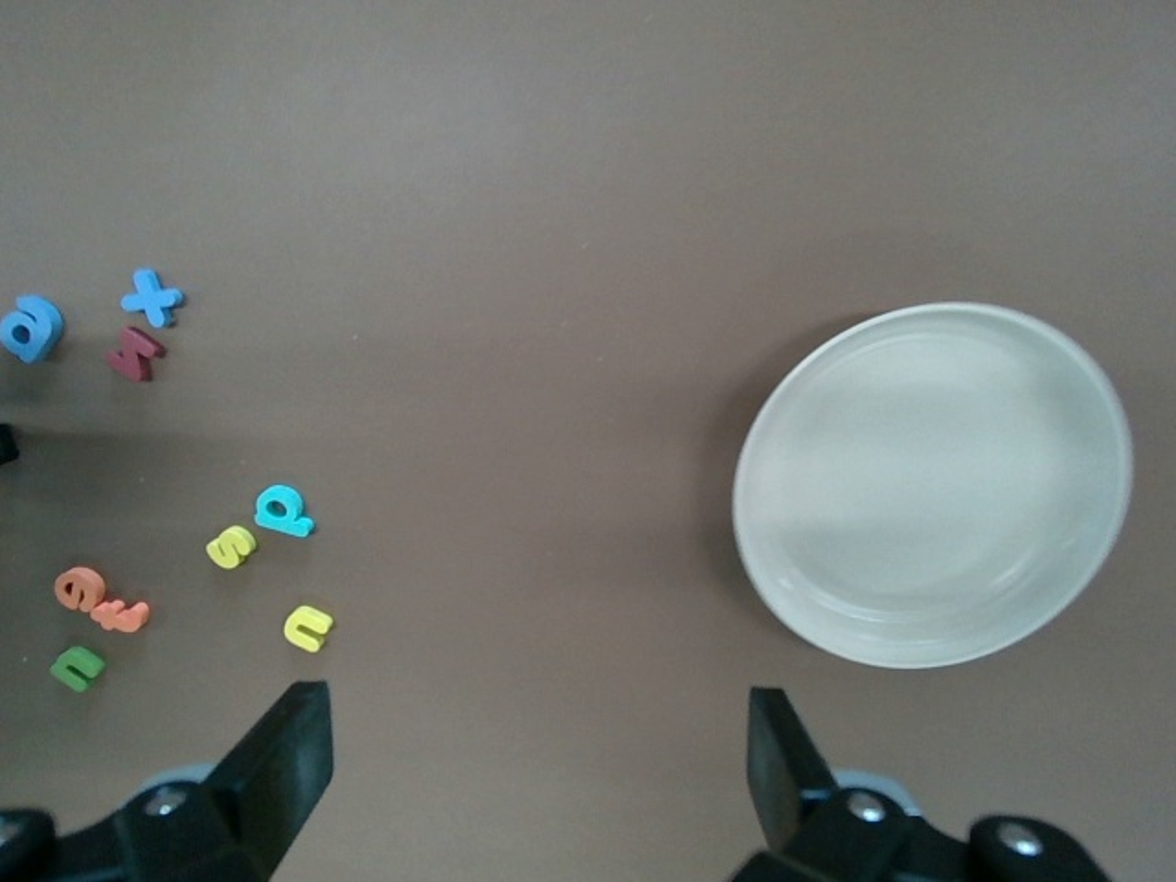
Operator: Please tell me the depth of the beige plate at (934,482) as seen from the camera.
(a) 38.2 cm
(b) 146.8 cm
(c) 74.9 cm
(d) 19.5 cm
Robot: a
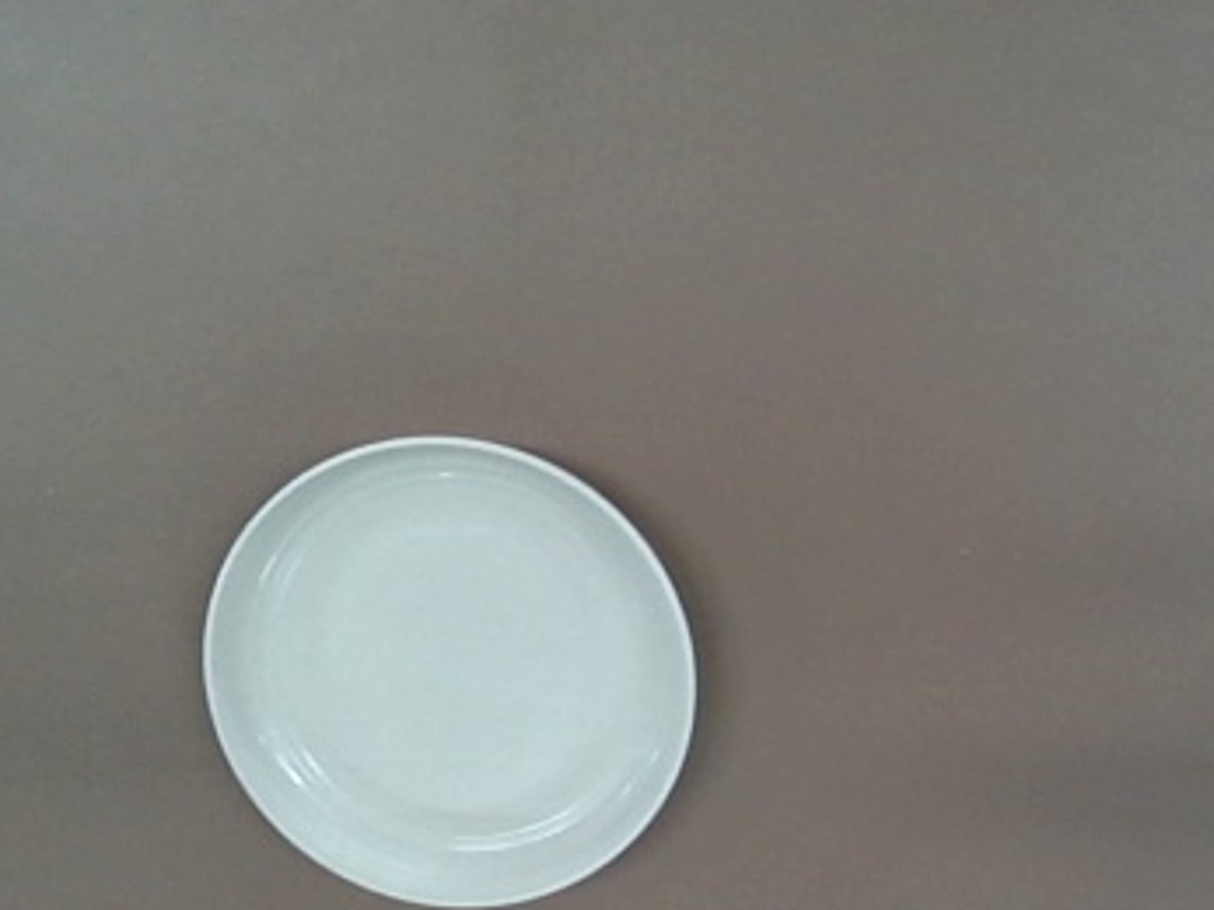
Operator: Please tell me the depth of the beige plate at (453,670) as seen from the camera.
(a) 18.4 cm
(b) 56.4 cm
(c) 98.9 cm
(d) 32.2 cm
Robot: b
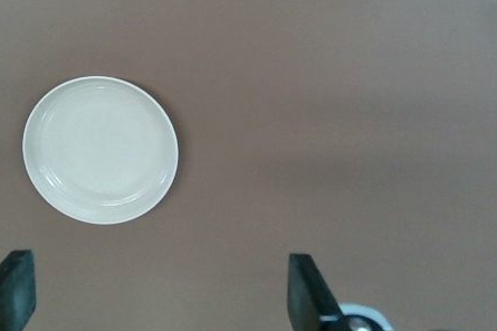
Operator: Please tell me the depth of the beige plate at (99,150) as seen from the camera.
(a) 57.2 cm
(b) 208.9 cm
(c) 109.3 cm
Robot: a
